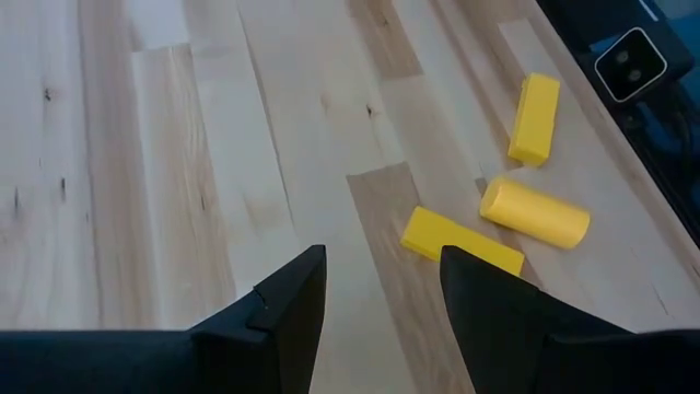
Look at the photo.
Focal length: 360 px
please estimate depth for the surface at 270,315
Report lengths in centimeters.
Approximately 6.3 cm.
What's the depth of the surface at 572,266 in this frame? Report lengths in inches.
About 9.4 in from the camera.
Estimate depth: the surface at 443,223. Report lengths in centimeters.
22.7 cm, roughly.
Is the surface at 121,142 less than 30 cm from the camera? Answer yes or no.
Yes
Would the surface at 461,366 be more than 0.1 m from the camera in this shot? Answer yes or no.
Yes
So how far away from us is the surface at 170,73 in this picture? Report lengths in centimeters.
Close to 26.7 cm.
